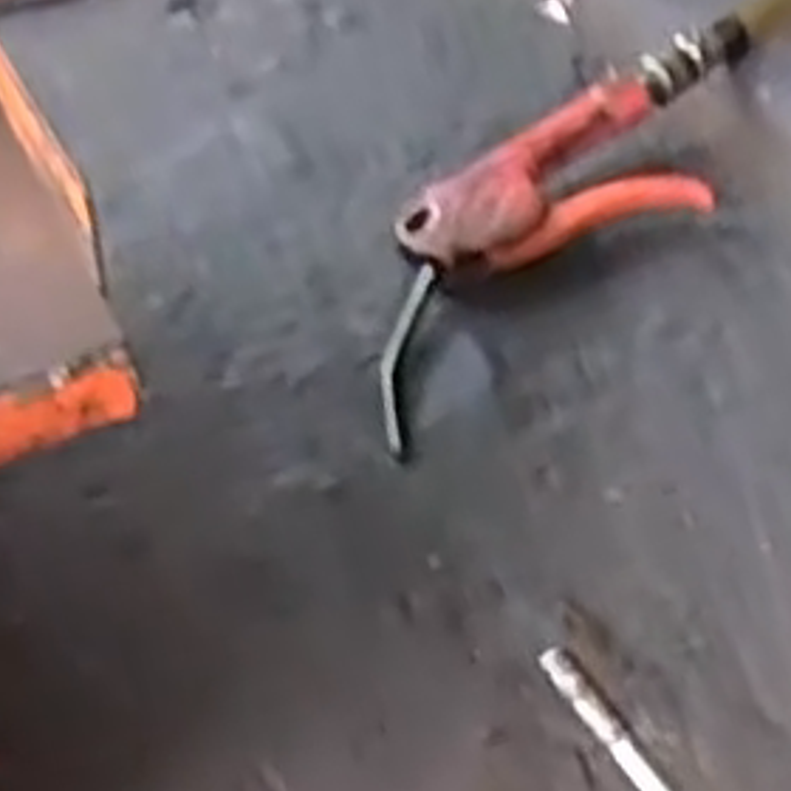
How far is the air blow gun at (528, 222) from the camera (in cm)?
75.5
